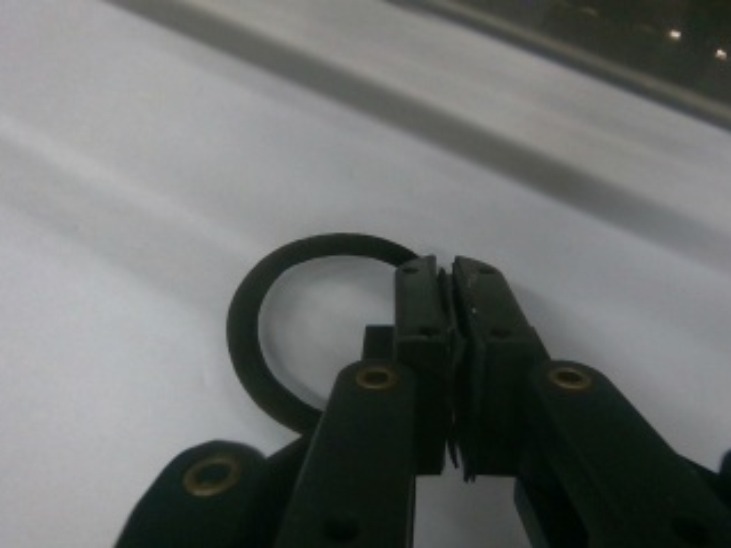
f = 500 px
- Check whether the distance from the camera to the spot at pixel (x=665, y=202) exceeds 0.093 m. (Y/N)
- Y
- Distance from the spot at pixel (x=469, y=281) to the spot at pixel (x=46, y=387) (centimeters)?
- 10.1 cm
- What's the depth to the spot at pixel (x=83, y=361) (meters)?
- 0.121 m
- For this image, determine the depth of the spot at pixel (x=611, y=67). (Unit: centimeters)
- 14.2 cm
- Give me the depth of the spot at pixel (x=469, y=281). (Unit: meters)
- 0.093 m
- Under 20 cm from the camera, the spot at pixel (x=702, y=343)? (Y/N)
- Y
